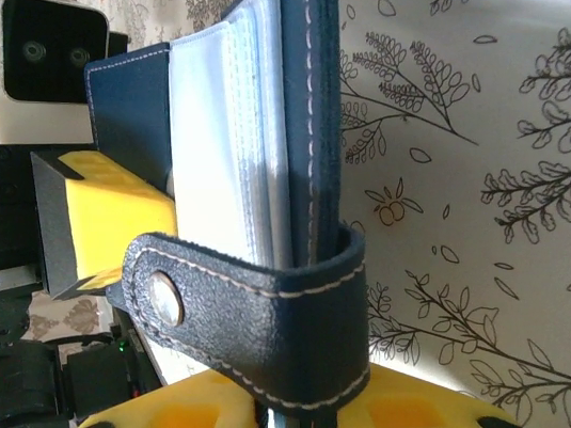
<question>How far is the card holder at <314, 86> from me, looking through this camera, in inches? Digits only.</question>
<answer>2.6</answer>
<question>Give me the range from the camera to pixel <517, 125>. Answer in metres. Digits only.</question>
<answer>0.077</answer>
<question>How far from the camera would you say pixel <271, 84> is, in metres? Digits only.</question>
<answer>0.071</answer>
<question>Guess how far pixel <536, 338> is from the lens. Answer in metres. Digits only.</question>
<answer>0.078</answer>
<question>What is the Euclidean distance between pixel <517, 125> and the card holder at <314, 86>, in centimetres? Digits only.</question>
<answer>4.0</answer>
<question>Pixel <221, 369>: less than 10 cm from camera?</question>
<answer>Yes</answer>
